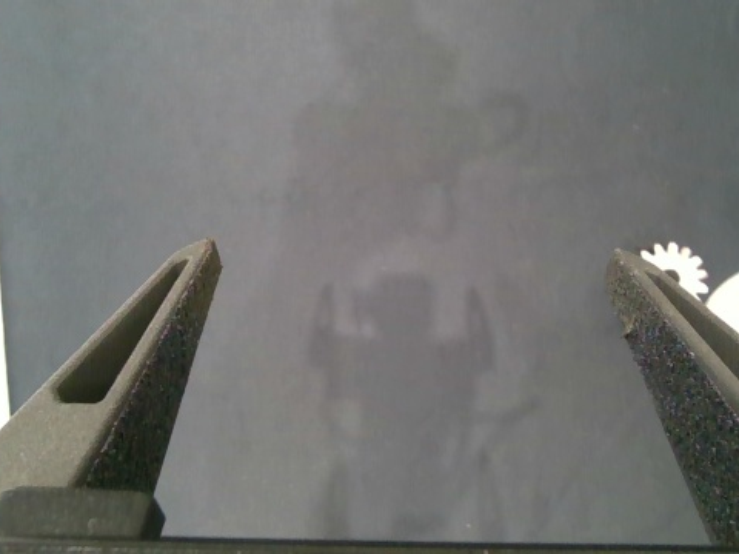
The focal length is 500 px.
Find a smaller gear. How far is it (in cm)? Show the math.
Pixel: (673, 259)
Endpoints: (655, 245), (706, 283)
Size in pixels = sqrt((706 - 655)**2 + (283 - 245)**2) = 64 px
Real size ~ 4.8 cm
Distance from the camera = focal length * real size / size in pixels = 500 * 4.8 / 64 = 37.5 cm
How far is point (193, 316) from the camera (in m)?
0.11
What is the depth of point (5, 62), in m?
0.39
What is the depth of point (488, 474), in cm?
37.5
